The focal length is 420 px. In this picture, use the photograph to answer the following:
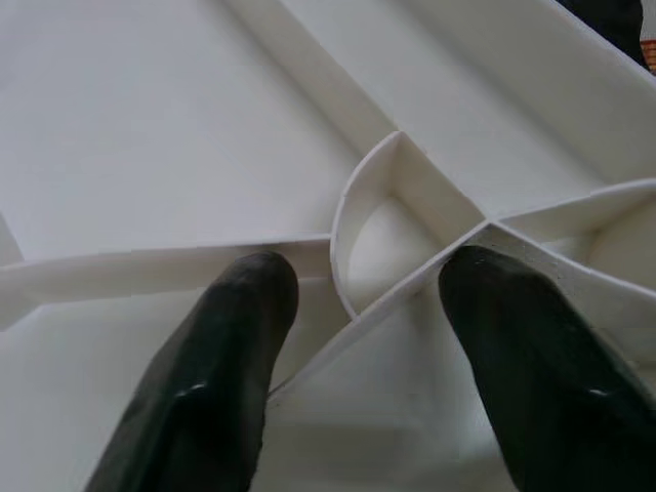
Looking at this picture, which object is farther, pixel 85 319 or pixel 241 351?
pixel 85 319

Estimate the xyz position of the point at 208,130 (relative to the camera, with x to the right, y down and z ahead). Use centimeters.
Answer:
(-4.1, -3.9, 14.0)

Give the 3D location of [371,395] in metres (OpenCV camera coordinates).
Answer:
(0.009, 0.035, 0.099)

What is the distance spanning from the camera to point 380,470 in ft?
0.310

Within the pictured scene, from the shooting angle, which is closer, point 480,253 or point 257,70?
point 480,253

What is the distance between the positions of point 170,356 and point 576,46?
12.3 centimetres

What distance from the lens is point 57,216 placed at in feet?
0.413

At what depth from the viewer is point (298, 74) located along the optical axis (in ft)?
0.460

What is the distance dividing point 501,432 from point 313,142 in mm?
95

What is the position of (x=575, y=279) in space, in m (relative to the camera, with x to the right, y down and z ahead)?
(0.052, 0.007, 0.090)

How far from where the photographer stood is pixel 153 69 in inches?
5.94

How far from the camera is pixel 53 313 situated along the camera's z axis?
12.1 cm

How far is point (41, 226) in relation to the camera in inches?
4.92

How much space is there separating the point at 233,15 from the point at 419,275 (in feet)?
0.412

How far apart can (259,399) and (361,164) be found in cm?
6.9

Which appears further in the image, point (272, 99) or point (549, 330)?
point (272, 99)

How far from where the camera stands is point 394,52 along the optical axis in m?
0.138

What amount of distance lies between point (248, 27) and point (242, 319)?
0.414 feet

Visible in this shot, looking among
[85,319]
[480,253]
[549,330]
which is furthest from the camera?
[85,319]

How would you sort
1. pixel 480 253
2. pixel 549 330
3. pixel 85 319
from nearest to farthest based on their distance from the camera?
pixel 549 330, pixel 480 253, pixel 85 319

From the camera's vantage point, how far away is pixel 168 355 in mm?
62

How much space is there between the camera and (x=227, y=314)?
0.220 feet

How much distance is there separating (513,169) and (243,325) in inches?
3.51
